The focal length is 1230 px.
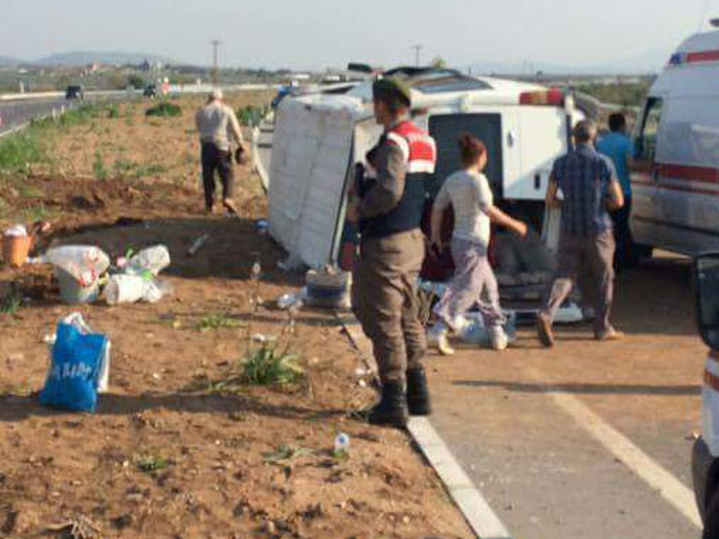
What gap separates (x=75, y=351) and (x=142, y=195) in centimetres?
1168

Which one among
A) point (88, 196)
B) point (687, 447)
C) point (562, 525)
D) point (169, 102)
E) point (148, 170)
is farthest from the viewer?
point (169, 102)

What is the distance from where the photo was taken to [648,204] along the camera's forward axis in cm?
1318

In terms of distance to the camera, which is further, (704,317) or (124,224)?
(124,224)

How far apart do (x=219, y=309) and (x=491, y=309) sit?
2.55 m

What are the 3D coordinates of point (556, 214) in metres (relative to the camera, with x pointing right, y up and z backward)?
(1.82, 0.50, -11.41)

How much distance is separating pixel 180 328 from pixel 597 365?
3.37 metres

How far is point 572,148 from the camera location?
1132 cm

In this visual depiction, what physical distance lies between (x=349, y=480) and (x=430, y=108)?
5451 mm

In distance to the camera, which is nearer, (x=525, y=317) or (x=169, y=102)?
(x=525, y=317)

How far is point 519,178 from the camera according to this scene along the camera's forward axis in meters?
11.3

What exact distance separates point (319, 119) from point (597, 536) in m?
7.89

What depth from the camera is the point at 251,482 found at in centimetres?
618

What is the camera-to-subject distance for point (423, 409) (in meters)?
7.71

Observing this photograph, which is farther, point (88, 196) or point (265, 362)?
point (88, 196)

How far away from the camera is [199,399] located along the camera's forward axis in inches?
311

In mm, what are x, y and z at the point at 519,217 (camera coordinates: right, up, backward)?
(1588, 513, -12256)

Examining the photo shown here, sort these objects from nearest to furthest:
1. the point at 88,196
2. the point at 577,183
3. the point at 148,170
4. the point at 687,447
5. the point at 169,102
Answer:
1. the point at 687,447
2. the point at 577,183
3. the point at 88,196
4. the point at 148,170
5. the point at 169,102

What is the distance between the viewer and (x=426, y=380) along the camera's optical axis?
26.4ft

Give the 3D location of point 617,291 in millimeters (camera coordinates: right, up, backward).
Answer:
(2680, -228, -12871)

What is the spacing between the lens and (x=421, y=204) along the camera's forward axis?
7352mm

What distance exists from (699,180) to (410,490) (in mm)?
6769

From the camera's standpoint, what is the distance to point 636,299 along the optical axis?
12412 millimetres
